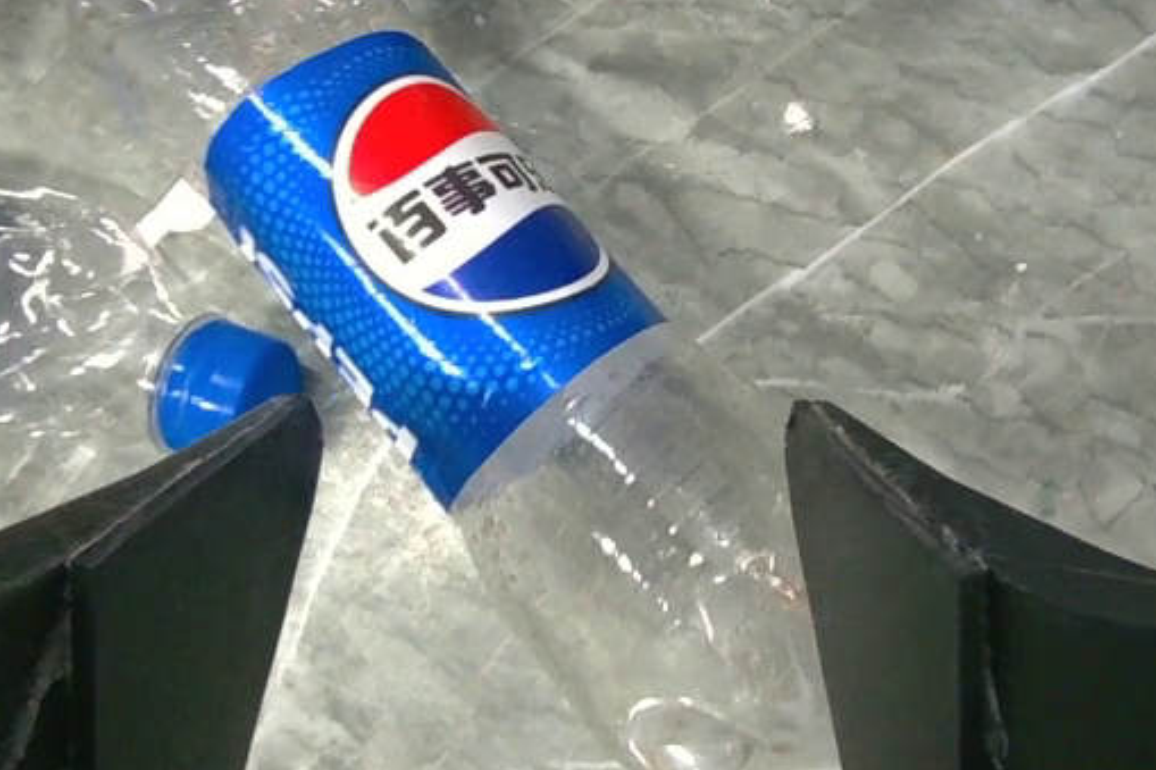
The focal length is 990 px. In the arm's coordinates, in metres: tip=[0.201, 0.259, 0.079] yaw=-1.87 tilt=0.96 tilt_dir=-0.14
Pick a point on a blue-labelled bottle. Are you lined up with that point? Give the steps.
Blue-labelled bottle: at (589, 444)
Where the gripper would land if it went straight down: (568, 418)
Error right in the picture: about 0.002 m
Error up in the picture: about -0.004 m
Picture right, in the arm's axes = (cos(yaw), sin(yaw)) = (cos(-1.87), sin(-1.87)) = (-0.295, -0.956)
Picture up, in the arm's axes = (-sin(yaw), cos(yaw)) = (0.956, -0.295)
Move = error right * picture right + error up * picture up = 0.002 * (-0.295, -0.956) + (-0.004) * (0.956, -0.295) = (-0.004, -0.001) m
New position = tip + move = (0.201, 0.259) + (-0.004, -0.001) = (0.197, 0.258) m
Length of the move = sqrt((-0.004)^2 + (-0.001)^2) = 0.004 m
Lined up (within 0.02 m)? 0.004 < 0.02, so yes
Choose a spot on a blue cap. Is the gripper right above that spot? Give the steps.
Blue cap: at (228, 369)
Where the gripper would land if it went straight down: (568, 418)
Error right in the picture: about -0.081 m
Error up in the picture: about 0.008 m
Picture right, in the arm's axes = (cos(yaw), sin(yaw)) = (cos(-1.87), sin(-1.87)) = (-0.295, -0.956)
Picture up, in the arm's axes = (-sin(yaw), cos(yaw)) = (0.956, -0.295)
Move = error right * picture right + error up * picture up = -0.081 * (-0.295, -0.956) + 0.008 * (0.956, -0.295) = (0.032, 0.075) m
New position = tip + move = (0.201, 0.259) + (0.032, 0.075) = (0.233, 0.334) m
Length of the move = sqrt(0.032^2 + 0.075^2) = 0.082 m
Lined up (within 0.02 m)? 0.082 >= 0.02, so no
